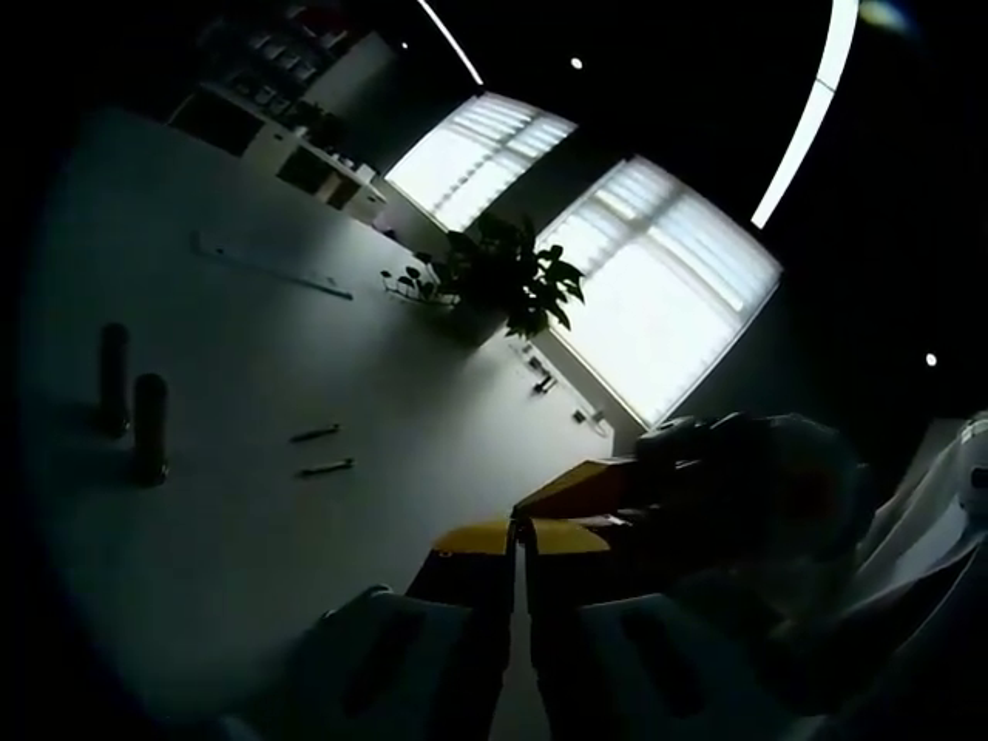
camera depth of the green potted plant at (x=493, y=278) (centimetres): 80.5
